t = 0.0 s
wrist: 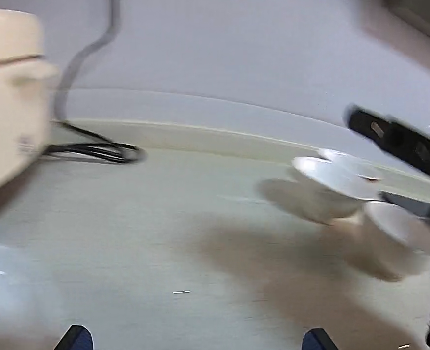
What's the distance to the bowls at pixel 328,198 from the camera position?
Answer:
34 centimetres
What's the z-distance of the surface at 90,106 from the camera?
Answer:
46 centimetres
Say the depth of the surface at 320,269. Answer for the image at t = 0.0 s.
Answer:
27 centimetres
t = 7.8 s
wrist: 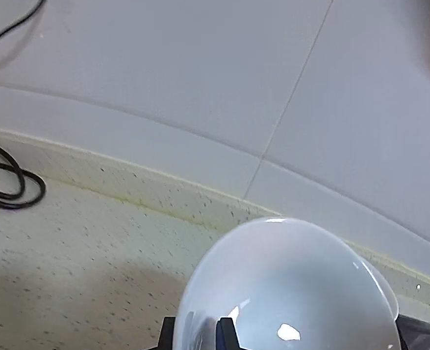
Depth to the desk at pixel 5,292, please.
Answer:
17 centimetres
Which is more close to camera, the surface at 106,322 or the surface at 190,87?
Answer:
the surface at 106,322
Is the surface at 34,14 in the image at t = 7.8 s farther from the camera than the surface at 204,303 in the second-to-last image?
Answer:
yes
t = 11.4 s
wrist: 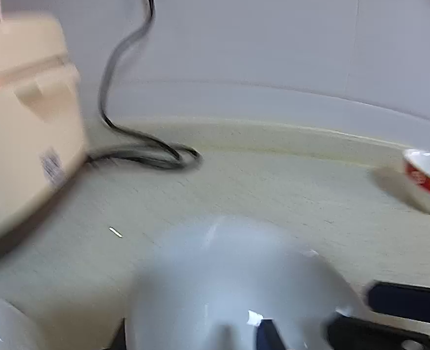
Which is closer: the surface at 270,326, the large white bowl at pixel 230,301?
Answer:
the surface at 270,326
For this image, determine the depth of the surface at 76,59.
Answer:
41 centimetres
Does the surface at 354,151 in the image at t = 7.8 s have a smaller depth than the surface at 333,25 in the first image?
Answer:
yes
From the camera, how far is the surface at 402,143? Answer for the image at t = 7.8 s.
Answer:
32 centimetres
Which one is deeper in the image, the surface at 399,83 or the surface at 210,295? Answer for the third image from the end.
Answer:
the surface at 399,83
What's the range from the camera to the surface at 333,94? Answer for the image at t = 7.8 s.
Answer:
31 centimetres
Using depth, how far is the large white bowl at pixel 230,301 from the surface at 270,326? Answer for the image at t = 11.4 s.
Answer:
3 centimetres
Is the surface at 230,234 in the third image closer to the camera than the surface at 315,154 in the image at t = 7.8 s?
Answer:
yes
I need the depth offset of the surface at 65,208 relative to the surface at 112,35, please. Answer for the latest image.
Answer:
-8 centimetres
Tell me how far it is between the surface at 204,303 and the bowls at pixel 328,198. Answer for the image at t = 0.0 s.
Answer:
20 centimetres
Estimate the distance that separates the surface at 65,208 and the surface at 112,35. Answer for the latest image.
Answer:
26 centimetres
